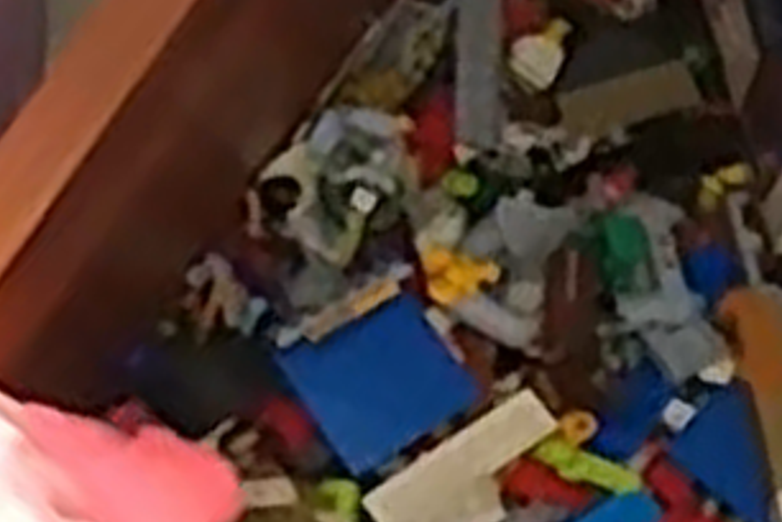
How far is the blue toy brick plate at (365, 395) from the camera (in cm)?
61.7
